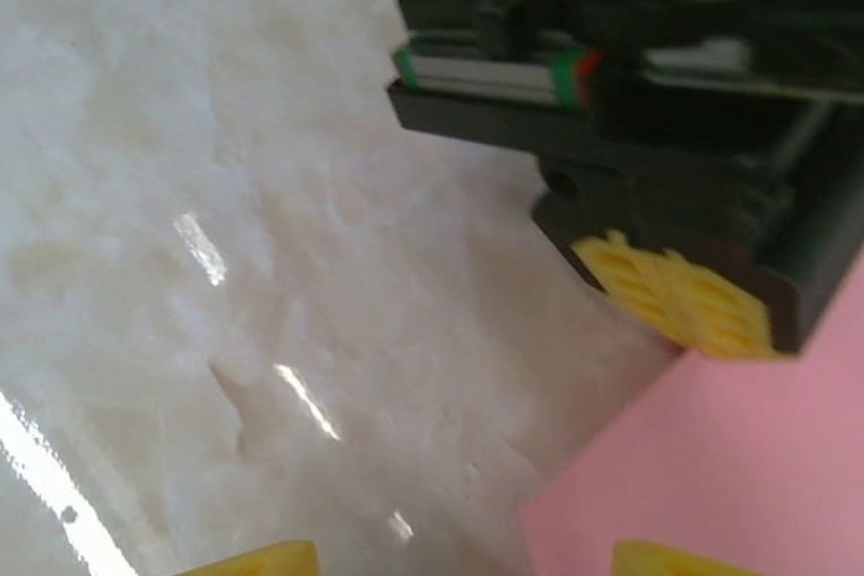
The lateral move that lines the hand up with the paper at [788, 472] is 3.7 inches to the right.
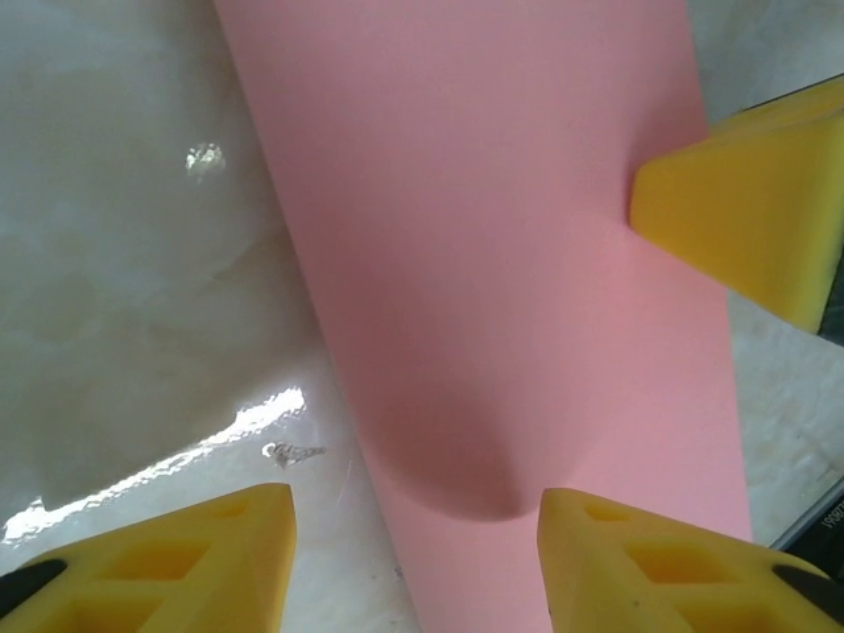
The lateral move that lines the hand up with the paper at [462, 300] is 0.3 inches to the right.
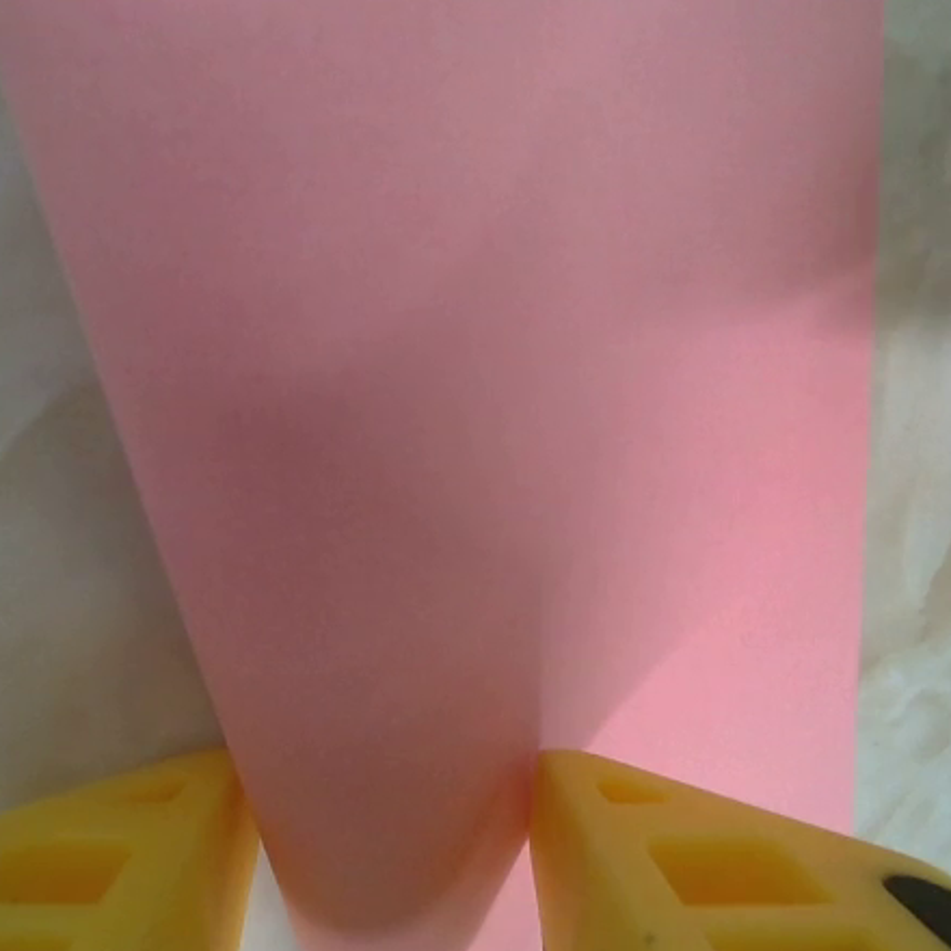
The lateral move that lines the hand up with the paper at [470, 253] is 0.3 inches to the right.
